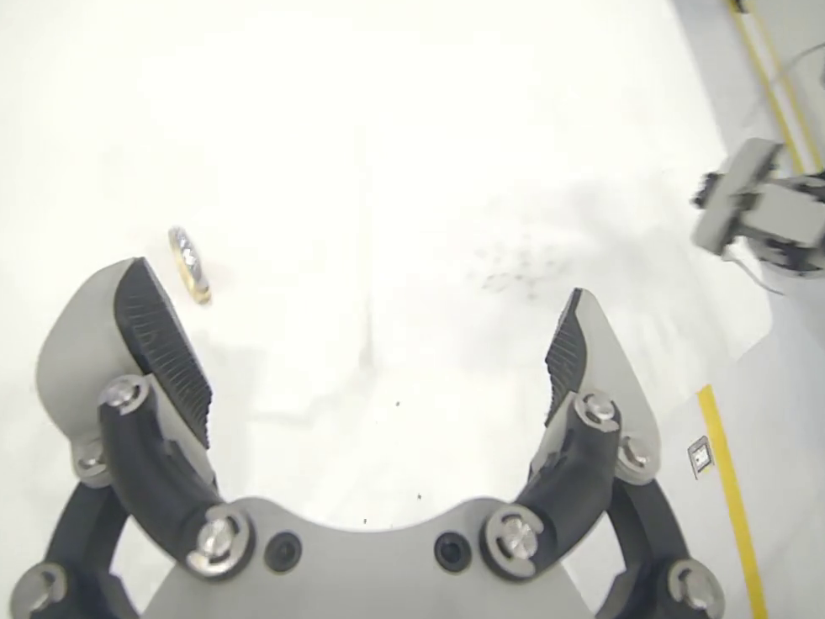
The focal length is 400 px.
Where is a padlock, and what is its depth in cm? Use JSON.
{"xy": [188, 266], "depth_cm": 24.8}
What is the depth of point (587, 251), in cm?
40.2
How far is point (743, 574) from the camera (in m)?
1.443
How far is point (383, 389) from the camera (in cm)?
29.9
